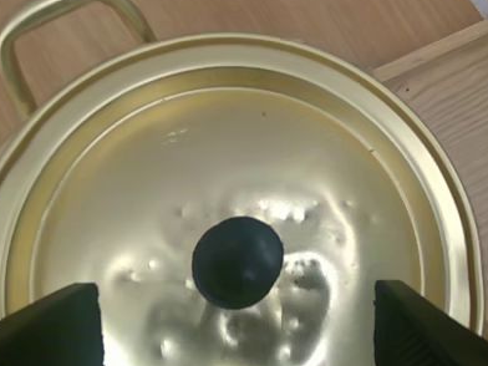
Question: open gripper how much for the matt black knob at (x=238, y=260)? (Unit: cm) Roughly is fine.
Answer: 3cm

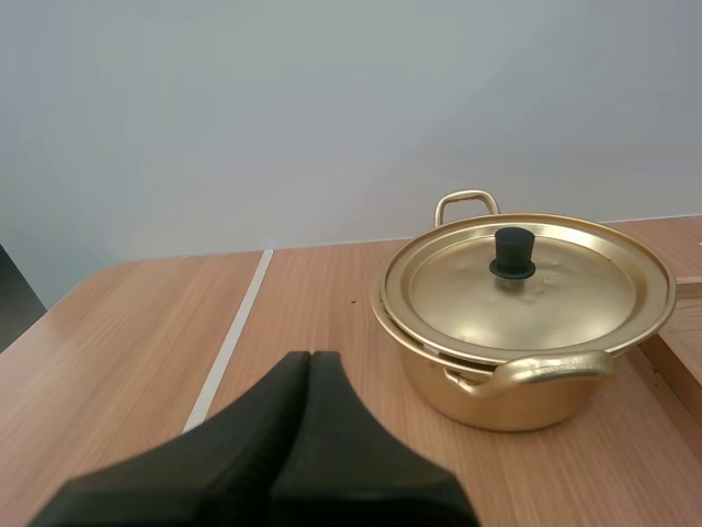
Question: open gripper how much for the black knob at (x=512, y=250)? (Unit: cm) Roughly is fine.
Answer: 2cm

